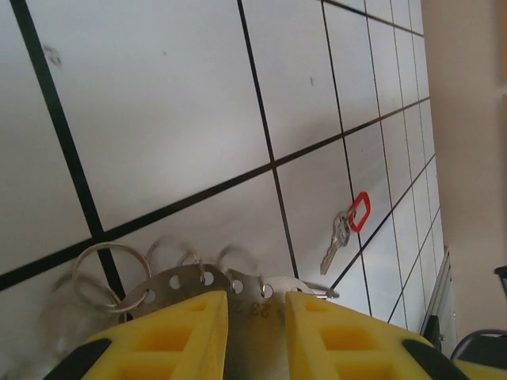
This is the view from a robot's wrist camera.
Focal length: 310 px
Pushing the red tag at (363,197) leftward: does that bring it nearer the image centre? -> Yes
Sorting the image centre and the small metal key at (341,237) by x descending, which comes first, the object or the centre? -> The object
